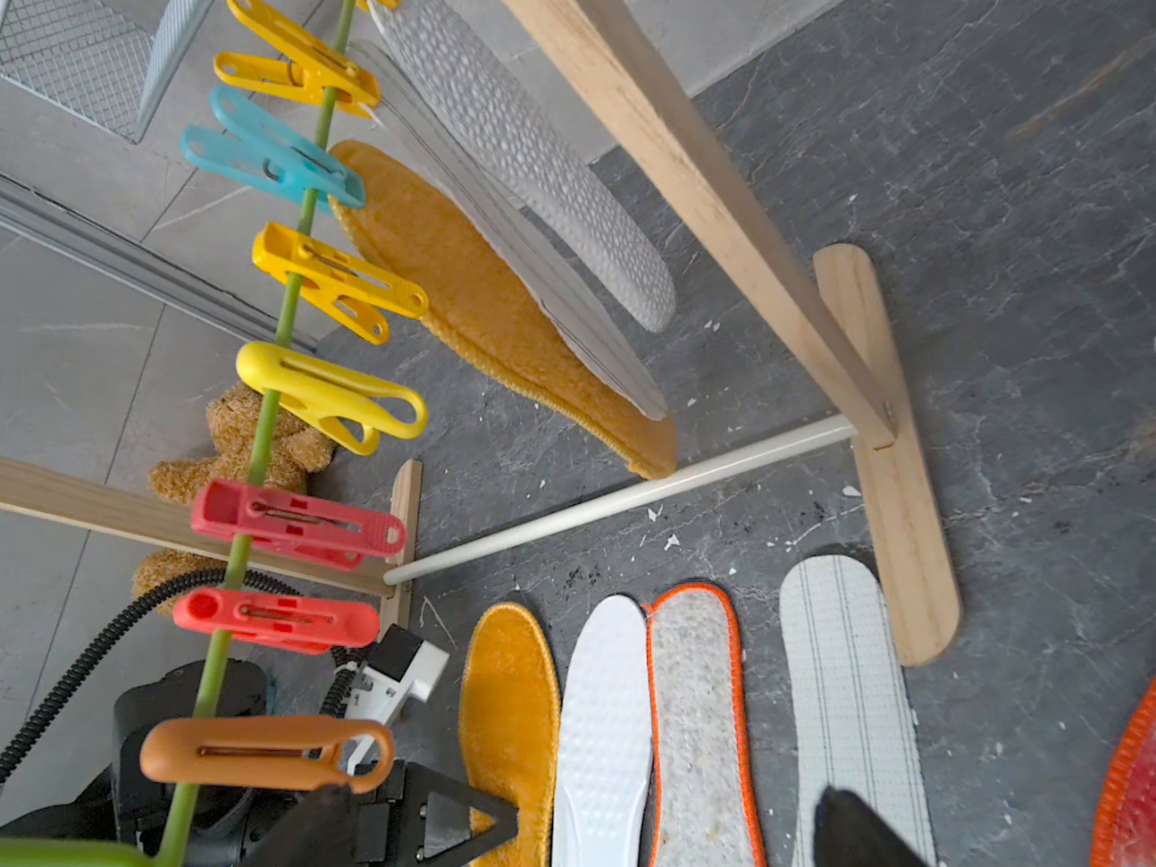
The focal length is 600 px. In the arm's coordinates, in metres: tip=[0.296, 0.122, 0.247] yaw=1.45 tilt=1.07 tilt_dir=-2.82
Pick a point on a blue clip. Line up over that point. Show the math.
Blue clip: pixel (262, 155)
Going straight down, the gripper lands at: (930, 799)
Gap right in the picture ≈ -0.108 m
Gap up in the picture ≈ 0.181 m
Picture right, in the arm's axes = (cos(yaw), sin(yaw)) = (cos(1.45), sin(1.45)) = (0.121, 0.993)
Picture up, in the arm's axes = (-sin(yaw), cos(yaw)) = (-0.993, 0.121)
Move = gap right × picture right + gap up × picture up = -0.108 × (0.121, 0.993) + 0.181 × (-0.993, 0.121) = (-0.193, -0.085) m
Target = tip + move = (0.296, 0.122) + (-0.193, -0.085) = (0.103, 0.037) m
Length of the move = √((-0.193)² + (-0.085)²) = 0.211 m
Lined up to begin with (within 0.02 m)? 0.211 ≥ 0.02, so no
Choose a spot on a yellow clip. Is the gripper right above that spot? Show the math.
Yellow clip: pixel (315, 71)
Going straight down, the gripper lands at: (930, 799)
Gap right in the picture ≈ -0.097 m
Gap up in the picture ≈ 0.220 m
Picture right, in the arm's axes = (cos(yaw), sin(yaw)) = (cos(1.45), sin(1.45)) = (0.121, 0.993)
Picture up, in the arm's axes = (-sin(yaw), cos(yaw)) = (-0.993, 0.121)
Move = gap right × picture right + gap up × picture up = -0.097 × (0.121, 0.993) + 0.220 × (-0.993, 0.121) = (-0.230, -0.070) m
Target = tip + move = (0.296, 0.122) + (-0.230, -0.070) = (0.066, 0.052) m
Length of the move = √((-0.230)² + (-0.070)²) = 0.240 m
Lined up (within 0.02 m)? 0.240 ≥ 0.02, so no
